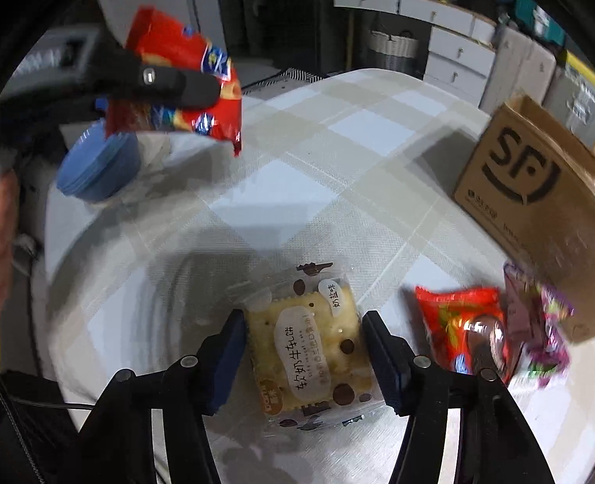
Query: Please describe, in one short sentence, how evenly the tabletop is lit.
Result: The tabletop is unevenly lit, with bright areas and visible shadows.
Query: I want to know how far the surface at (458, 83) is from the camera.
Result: about 992 mm
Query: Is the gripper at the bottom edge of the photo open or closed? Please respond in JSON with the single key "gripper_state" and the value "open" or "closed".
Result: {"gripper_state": "open"}
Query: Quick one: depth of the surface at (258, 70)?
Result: about 1771 mm
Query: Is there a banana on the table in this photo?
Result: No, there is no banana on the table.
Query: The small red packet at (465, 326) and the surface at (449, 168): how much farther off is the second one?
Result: about 96 mm
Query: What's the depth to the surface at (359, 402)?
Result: about 90 mm
